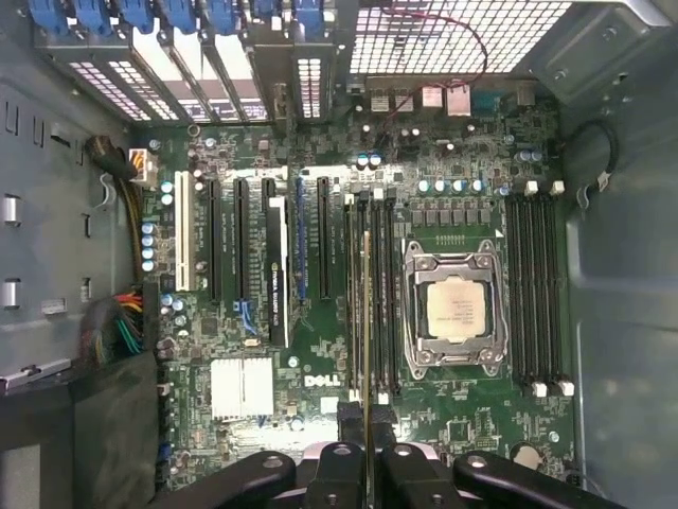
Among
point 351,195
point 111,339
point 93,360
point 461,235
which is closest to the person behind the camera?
point 93,360

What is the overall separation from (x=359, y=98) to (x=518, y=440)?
0.926 ft

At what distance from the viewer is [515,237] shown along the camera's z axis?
318 mm

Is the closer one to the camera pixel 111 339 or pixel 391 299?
pixel 111 339

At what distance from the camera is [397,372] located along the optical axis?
31.1 centimetres

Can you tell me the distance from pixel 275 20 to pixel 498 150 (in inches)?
7.74

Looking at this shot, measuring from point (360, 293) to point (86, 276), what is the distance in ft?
0.588

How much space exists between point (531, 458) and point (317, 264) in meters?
0.215

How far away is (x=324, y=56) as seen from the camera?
8.75 inches

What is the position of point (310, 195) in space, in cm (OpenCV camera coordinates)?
(-2.0, -4.9, 31.7)

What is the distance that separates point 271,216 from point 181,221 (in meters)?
0.090

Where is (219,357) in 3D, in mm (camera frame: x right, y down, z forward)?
(-87, 72, 309)

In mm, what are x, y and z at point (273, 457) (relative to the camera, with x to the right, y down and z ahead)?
(-17, 52, 110)

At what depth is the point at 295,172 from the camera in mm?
285

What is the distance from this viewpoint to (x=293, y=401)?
310mm

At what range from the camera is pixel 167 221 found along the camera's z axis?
30.9cm

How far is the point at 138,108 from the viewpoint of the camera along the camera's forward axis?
28.2 centimetres

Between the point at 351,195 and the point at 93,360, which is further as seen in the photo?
the point at 351,195

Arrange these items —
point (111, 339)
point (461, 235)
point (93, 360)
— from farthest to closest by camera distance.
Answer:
point (461, 235) > point (111, 339) > point (93, 360)

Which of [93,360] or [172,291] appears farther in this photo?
[172,291]

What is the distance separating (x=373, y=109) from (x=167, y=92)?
0.459 feet

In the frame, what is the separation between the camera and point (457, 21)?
0.744 ft

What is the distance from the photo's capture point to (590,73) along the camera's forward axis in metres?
0.244
